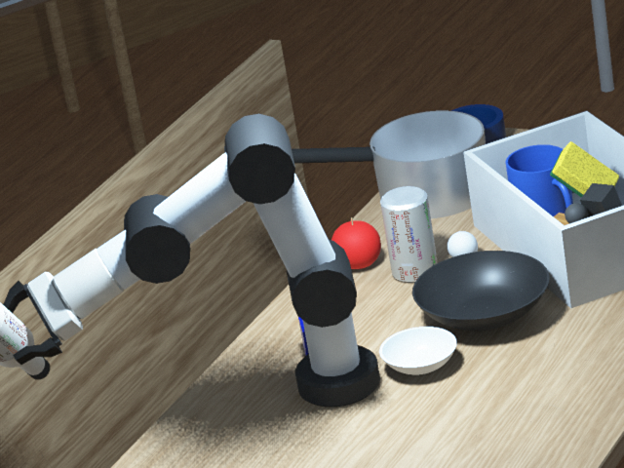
In this picture, how far from the camera is the sponge near (x=581, y=170)? -> 11.2 feet
The bowl near (x=418, y=350) is how far from the spot at (x=529, y=269)? -> 0.7 feet
Camera distance of the can near (x=409, y=232)? -> 11.2 feet
